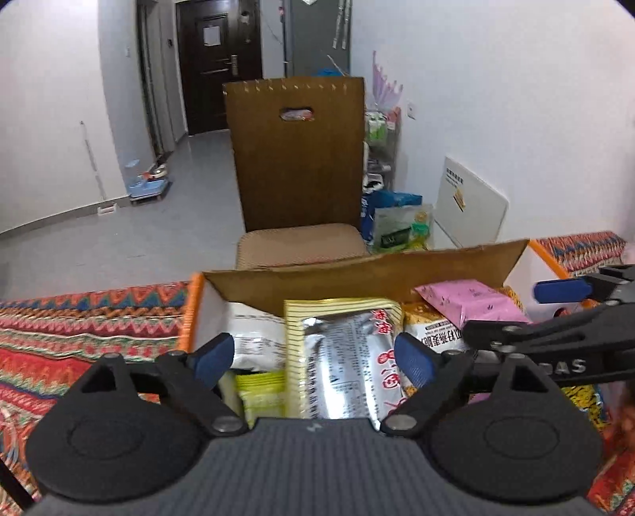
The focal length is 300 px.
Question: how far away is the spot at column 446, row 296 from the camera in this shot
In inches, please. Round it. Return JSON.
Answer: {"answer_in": 9}

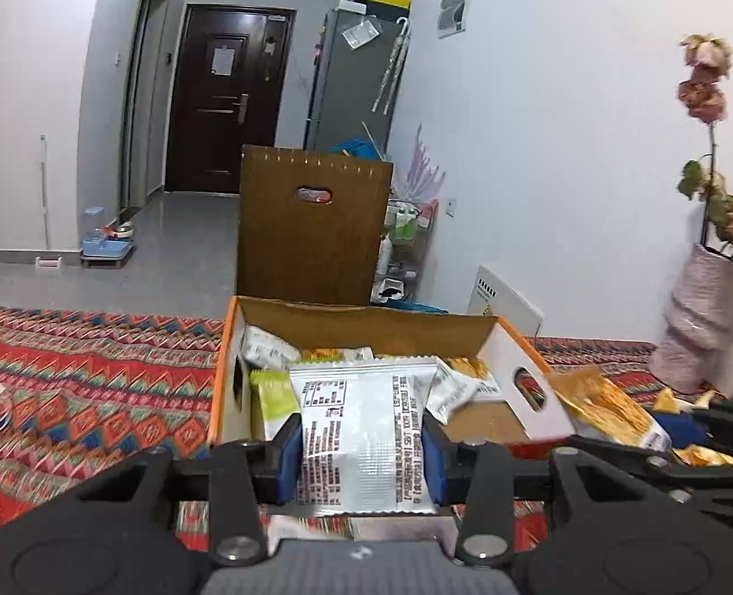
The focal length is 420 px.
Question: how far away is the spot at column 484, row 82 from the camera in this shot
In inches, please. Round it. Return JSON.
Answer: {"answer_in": 60}

